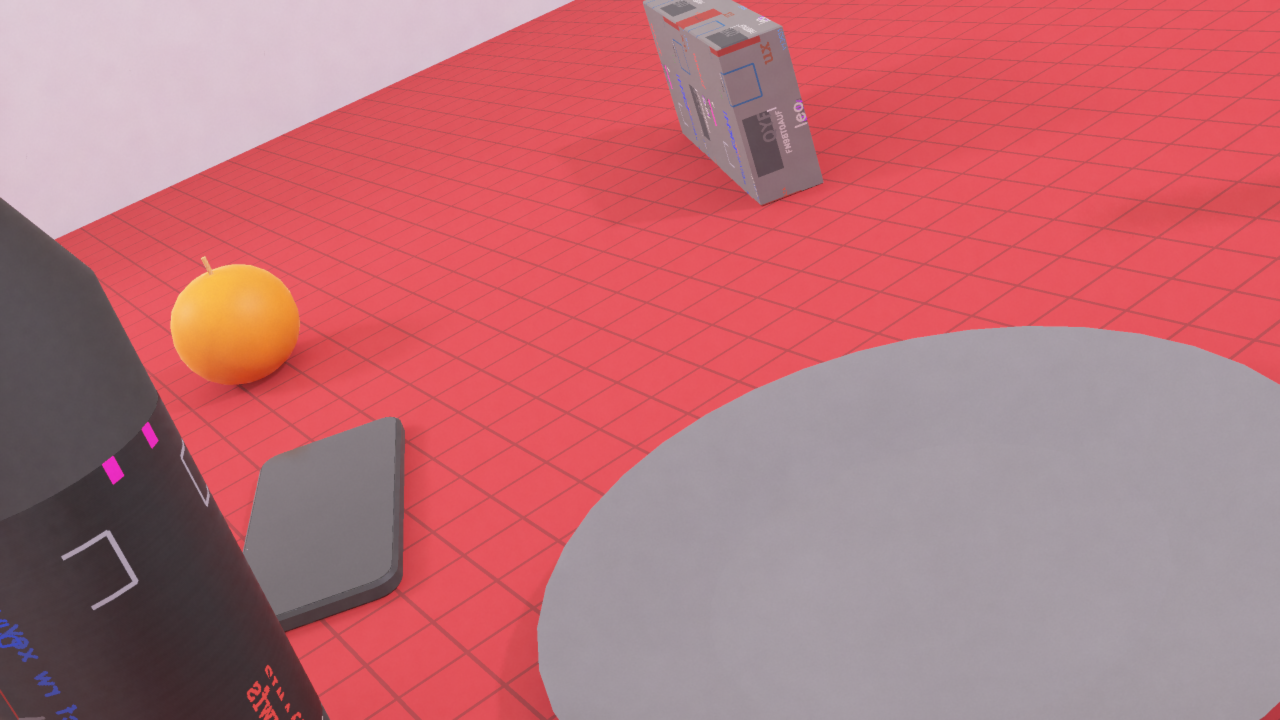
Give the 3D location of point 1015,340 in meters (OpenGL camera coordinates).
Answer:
(0.141, 0.007, -0.522)

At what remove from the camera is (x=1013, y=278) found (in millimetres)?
608

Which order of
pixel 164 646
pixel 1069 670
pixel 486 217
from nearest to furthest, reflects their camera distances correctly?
pixel 164 646 → pixel 1069 670 → pixel 486 217

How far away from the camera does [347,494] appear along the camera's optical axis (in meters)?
0.603

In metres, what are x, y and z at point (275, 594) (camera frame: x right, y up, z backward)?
(-0.143, -0.092, -0.547)

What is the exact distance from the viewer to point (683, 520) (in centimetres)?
49.8

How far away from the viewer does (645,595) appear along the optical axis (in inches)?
18.36

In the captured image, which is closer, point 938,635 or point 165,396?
point 938,635

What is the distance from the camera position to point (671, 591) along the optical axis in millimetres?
468

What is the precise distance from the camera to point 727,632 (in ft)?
1.466

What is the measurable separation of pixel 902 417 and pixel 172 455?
269mm

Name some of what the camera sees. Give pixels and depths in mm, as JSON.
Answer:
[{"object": "phone", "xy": [330, 523], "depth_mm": 584}, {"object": "plate", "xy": [941, 543], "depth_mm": 454}]

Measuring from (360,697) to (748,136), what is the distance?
1.289 ft

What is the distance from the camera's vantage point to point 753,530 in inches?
19.39

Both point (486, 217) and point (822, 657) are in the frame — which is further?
point (486, 217)

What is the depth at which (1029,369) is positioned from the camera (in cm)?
51.0

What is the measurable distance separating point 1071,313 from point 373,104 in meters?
0.871

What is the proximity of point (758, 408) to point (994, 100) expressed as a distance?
0.356 m
